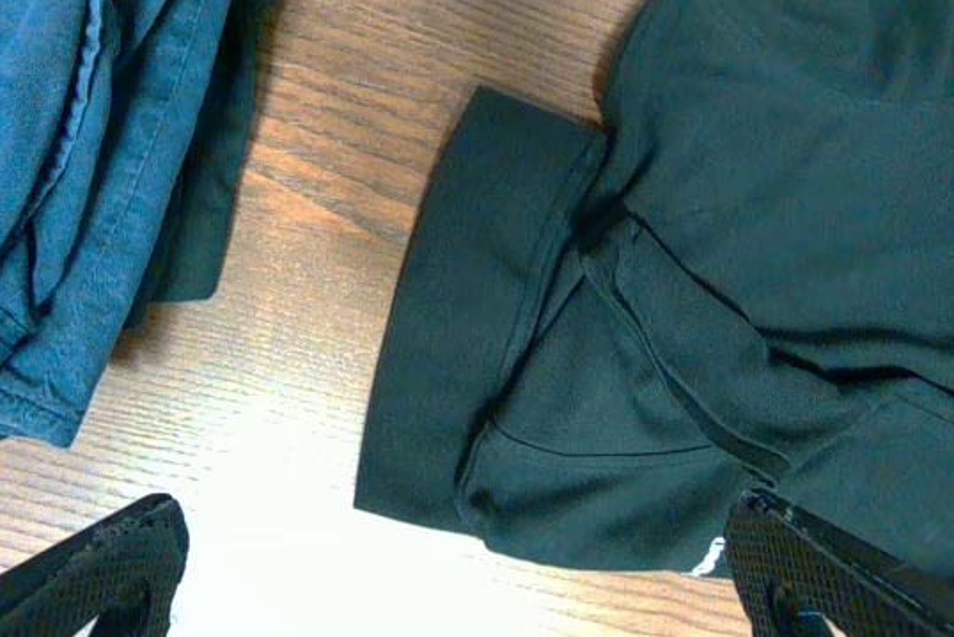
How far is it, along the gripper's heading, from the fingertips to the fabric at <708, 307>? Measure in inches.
Approximately 7.9in.
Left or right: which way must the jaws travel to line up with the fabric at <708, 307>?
That's right.
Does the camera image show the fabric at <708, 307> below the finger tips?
No.
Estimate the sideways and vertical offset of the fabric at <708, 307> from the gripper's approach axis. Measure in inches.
Move 5.1in right and 2.2in down.
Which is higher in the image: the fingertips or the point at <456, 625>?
In the image, the fingertips appear higher than the point at <456, 625>.
